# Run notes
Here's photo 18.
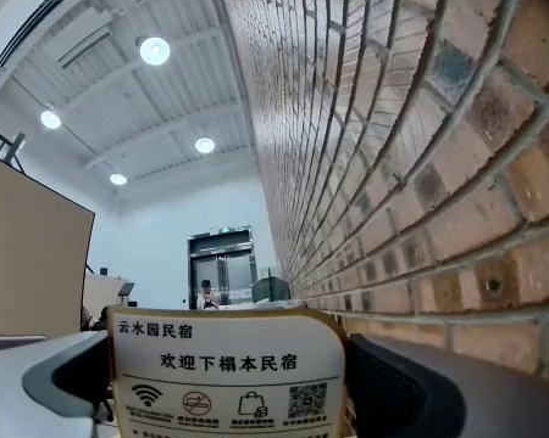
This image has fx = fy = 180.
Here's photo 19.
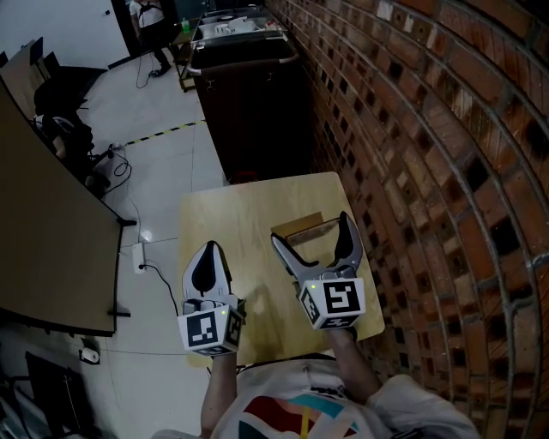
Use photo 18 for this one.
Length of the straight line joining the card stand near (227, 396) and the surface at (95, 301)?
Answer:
3.95 meters
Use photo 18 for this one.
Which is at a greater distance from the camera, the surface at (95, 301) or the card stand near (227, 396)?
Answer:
The surface at (95, 301)
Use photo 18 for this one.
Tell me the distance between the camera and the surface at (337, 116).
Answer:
0.41 meters
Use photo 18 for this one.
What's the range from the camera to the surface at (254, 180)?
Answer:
5.48 meters
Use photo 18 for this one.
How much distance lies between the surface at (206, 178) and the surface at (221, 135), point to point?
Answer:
1.39 meters
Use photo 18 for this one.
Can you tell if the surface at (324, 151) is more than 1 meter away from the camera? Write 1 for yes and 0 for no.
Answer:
0
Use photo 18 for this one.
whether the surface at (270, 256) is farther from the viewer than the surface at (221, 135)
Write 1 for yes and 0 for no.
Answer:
0
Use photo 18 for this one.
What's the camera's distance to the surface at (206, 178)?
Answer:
5.55 meters
